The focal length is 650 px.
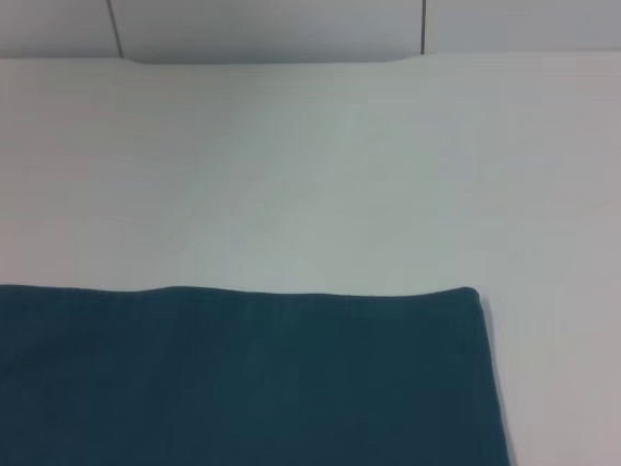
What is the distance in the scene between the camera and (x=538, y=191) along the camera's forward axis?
0.511 meters

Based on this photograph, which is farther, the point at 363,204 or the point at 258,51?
the point at 258,51

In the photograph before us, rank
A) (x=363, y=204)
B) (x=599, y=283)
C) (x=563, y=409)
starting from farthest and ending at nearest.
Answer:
(x=363, y=204), (x=599, y=283), (x=563, y=409)

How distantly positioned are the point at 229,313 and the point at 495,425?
0.178 m

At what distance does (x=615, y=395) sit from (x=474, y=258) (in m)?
0.131

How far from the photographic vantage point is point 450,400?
0.355 meters

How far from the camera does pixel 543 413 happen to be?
34.5 centimetres

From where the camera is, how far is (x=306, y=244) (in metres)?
0.484

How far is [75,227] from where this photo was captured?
1.750ft

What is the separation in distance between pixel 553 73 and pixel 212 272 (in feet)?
1.377

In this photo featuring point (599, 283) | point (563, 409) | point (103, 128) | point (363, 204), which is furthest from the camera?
point (103, 128)

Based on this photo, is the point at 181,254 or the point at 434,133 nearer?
the point at 181,254

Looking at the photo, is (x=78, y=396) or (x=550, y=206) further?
(x=550, y=206)

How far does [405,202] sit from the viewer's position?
517 millimetres

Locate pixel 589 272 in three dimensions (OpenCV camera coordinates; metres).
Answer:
(0.181, 0.026, 0.431)

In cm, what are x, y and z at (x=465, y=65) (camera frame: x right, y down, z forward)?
(16.4, -17.7, 70.0)

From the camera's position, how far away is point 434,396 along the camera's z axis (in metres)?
0.359

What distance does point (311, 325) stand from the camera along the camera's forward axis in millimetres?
412

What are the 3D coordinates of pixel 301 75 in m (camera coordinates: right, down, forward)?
(-0.010, -0.175, 0.730)

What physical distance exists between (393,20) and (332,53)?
8.0cm

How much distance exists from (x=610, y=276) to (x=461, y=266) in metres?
0.093

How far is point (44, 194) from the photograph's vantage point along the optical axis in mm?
579

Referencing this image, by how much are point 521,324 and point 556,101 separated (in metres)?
0.306
